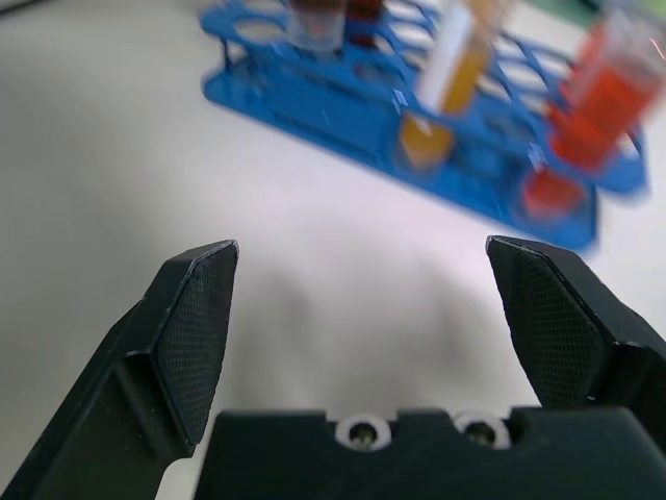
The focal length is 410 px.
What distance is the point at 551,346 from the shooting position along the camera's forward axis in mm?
76

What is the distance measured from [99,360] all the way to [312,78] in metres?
0.18

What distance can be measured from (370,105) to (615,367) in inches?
6.75

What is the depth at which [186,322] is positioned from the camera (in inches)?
2.83

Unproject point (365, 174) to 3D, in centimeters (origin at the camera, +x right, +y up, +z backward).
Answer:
(2.1, 4.1, -22.6)

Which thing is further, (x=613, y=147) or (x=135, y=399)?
(x=613, y=147)

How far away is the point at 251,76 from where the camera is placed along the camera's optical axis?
257 millimetres

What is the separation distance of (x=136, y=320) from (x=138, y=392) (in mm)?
11

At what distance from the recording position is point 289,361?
151 mm

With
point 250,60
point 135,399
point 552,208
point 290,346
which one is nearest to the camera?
point 135,399

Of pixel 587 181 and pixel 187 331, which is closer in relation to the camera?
pixel 187 331

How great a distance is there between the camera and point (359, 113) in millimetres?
210

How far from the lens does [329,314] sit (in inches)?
6.51

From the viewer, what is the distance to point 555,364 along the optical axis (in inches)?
2.93

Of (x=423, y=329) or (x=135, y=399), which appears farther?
(x=423, y=329)

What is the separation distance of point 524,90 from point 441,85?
6.8 centimetres

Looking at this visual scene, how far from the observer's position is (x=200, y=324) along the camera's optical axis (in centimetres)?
7.8

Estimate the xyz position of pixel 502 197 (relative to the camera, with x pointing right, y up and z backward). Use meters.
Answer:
(0.090, 0.027, -0.212)

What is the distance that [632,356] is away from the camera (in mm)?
60

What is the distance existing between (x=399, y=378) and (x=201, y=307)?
0.318 ft

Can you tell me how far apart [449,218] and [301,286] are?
0.09 metres

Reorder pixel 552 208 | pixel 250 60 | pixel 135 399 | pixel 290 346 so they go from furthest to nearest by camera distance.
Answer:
pixel 250 60
pixel 552 208
pixel 290 346
pixel 135 399

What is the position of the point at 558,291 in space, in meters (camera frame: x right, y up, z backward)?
(0.041, -0.007, -0.072)
